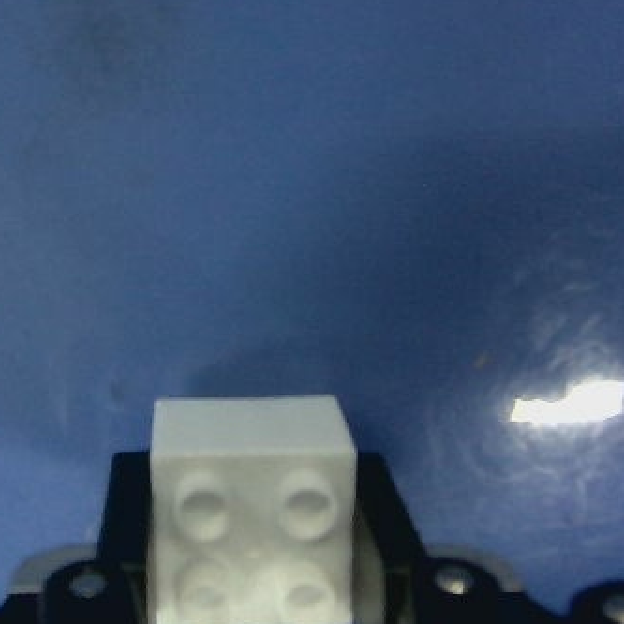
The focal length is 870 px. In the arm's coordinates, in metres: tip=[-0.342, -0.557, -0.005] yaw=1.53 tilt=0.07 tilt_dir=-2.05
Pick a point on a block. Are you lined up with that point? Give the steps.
Block: pixel (252, 475)
Where the gripper would land: (255, 498)
Gap right in the picture ~ -0.001 m
Gap up in the picture ~ 0.014 m
Picture right, in the arm's axes = (cos(yaw), sin(yaw)) = (cos(1.53), sin(1.53)) = (0.041, 0.999)
Picture up, in the arm's axes = (-sin(yaw), cos(yaw)) = (-0.999, 0.041)
Move = gap right * picture right + gap up * picture up = -0.001 * (0.041, 0.999) + 0.014 * (-0.999, 0.041) = (-0.014, 0.000) m
Target = tip + move = (-0.342, -0.557) + (-0.014, 0.000) = (-0.356, -0.557) m
Length of the move = sqrt((-0.014)**2 + 0.000**2) = 0.014 m
Lined up (within 0.02 m)? 0.014 < 0.02, so yes
